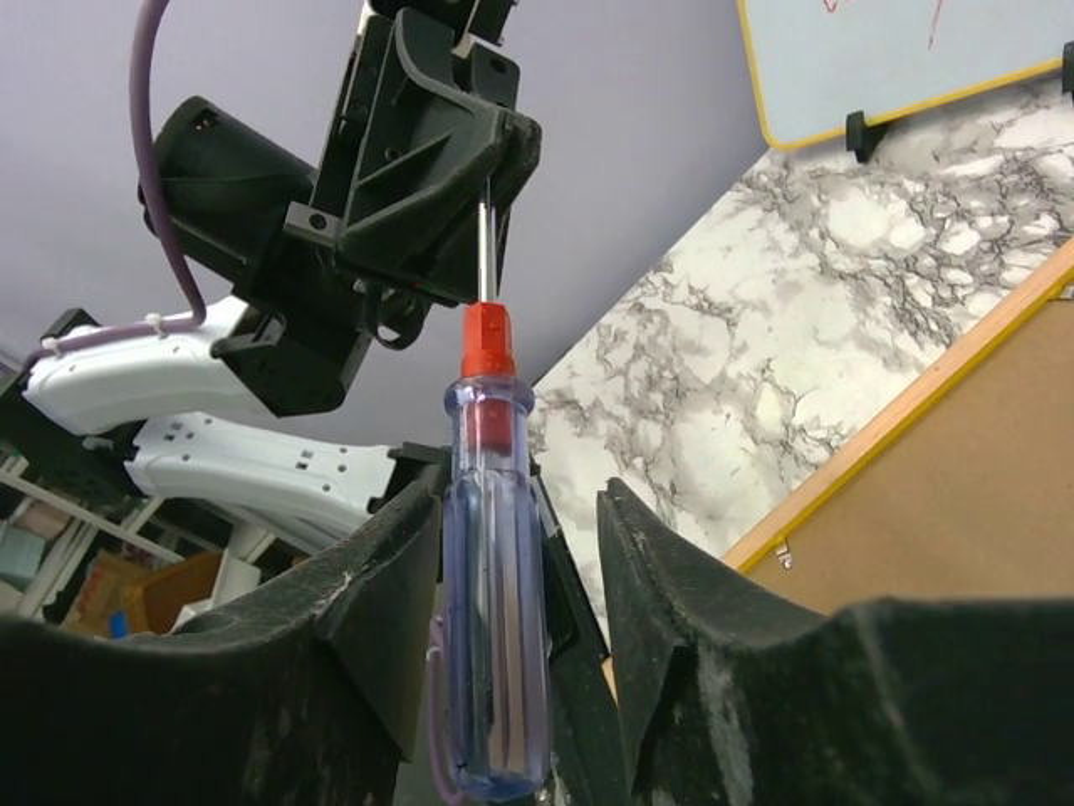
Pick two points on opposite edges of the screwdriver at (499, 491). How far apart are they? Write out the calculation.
Real size ≈ 1.7 cm
Edges: (446, 493), (528, 491)
Apparent size = √((528 - 446)² + (493 - 491)²) = 82 px
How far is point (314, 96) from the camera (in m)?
0.61
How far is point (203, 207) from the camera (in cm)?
28.5
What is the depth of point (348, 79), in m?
0.24
